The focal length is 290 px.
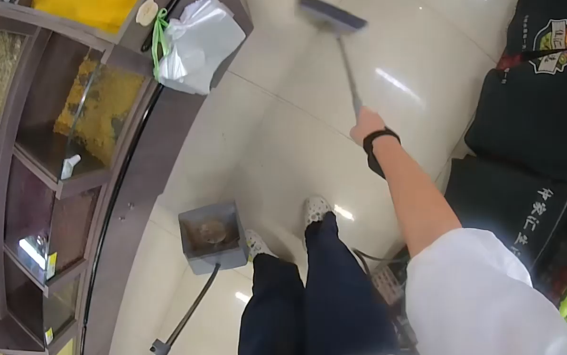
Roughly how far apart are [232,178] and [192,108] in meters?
0.36

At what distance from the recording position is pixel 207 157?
1.25 m

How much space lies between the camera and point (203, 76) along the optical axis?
2.424 feet

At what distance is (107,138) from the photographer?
754 mm

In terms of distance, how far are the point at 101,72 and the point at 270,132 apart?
0.76 meters

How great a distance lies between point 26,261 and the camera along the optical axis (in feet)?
1.88

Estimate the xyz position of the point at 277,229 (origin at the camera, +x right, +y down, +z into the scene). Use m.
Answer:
(-0.028, 0.233, 1.303)

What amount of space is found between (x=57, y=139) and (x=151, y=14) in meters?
0.59

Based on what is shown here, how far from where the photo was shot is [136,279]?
50.63 inches

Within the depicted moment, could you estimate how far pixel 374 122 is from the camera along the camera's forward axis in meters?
0.53

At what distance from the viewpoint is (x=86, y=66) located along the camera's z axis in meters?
0.73

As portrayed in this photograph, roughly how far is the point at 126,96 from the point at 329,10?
0.97 m

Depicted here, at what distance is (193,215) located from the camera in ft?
3.86

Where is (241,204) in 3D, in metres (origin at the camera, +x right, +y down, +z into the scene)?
(-0.187, 0.116, 1.280)

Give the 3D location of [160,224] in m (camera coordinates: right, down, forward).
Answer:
(-0.567, 0.199, 1.247)

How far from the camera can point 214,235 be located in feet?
3.95
